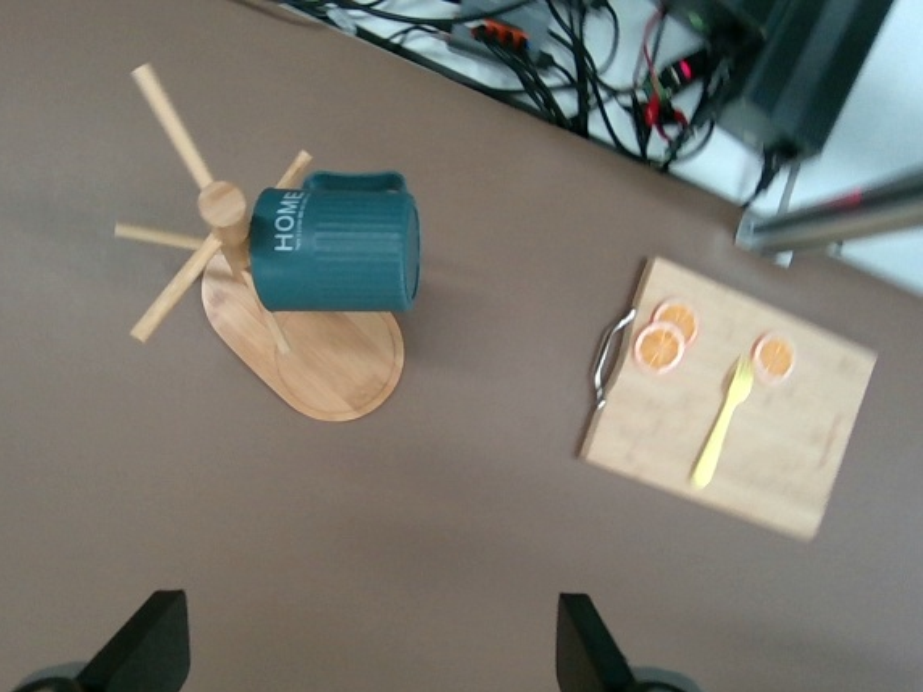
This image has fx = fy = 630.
planar TCP move to the cup at (344, 245) ... Left 1.2 in; up 5.2 in
forward reach from the fingertips to the cup at (344, 245) ... 9.0 in
